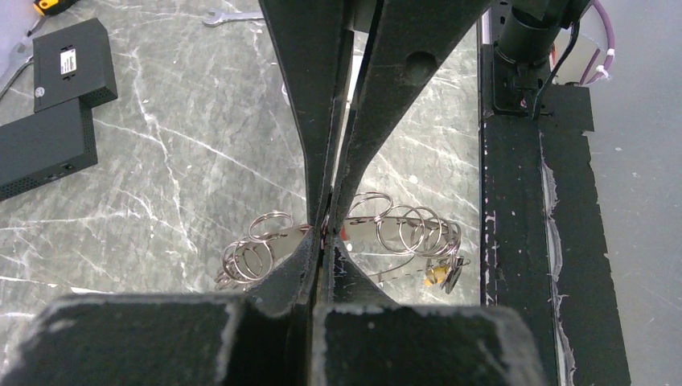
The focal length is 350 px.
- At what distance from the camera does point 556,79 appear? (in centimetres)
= 43.5
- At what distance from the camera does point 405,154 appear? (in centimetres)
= 41.0
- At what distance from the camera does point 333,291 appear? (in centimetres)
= 8.2
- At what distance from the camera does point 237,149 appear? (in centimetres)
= 43.5
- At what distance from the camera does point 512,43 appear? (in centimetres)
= 41.9
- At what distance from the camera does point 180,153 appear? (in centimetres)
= 44.1
